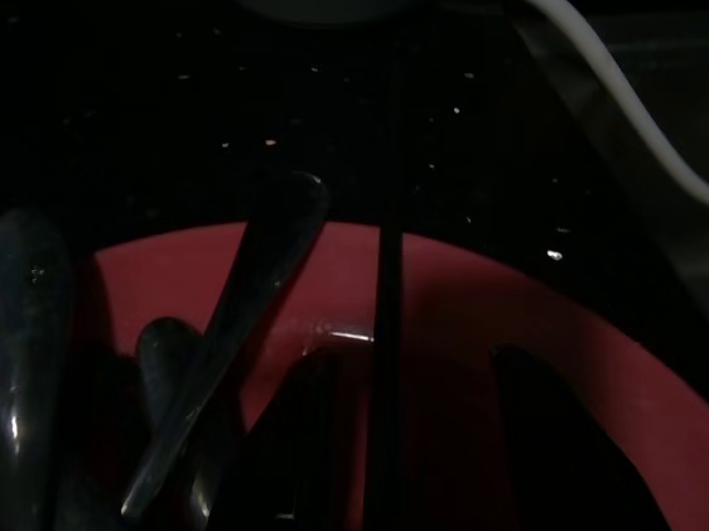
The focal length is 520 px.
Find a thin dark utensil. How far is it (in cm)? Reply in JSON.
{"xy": [285, 222], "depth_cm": 13.5}
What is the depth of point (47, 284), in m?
0.106
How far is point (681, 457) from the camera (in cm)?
10.4
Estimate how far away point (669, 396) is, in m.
0.108
